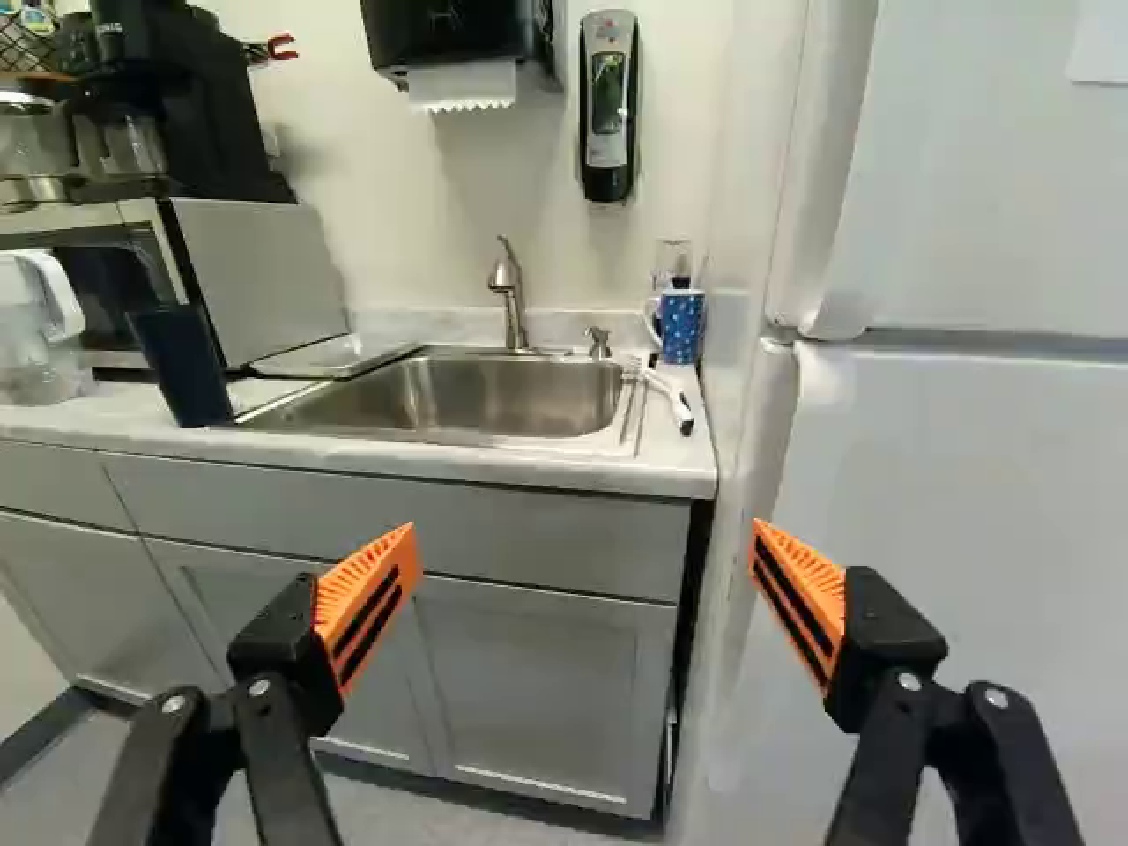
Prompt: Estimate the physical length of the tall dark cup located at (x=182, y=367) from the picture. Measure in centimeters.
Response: Around 17.9 centimeters.

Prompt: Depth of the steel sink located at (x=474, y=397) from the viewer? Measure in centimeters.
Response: Around 100.0 centimeters.

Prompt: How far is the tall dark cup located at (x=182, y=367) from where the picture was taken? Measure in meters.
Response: Around 0.592 meters.

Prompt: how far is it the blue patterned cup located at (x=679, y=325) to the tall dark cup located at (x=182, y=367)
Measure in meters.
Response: Around 0.801 meters.

